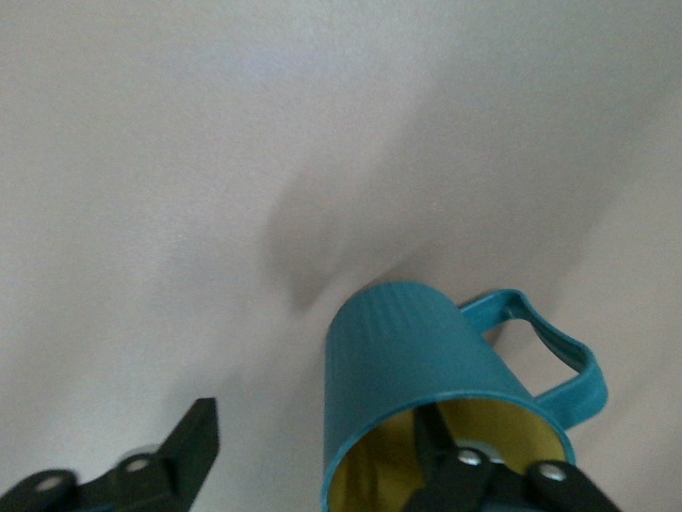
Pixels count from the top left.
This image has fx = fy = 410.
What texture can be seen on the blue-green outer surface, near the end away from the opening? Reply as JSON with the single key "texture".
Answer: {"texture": "ribbed"}
How far from the camera would you say the teal mug seen at x=426, y=396 is?
Answer: Approximately 117 mm.
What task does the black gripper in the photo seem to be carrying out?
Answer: It seems to be grasping a mug by its side, with one finger inside the opening.
How distant is point x=276, y=430 from the teal mug seen at x=426, y=396?
Answer: ~142 mm
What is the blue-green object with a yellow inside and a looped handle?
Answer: It is a mug.
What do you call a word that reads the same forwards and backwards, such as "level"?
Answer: A palindrome
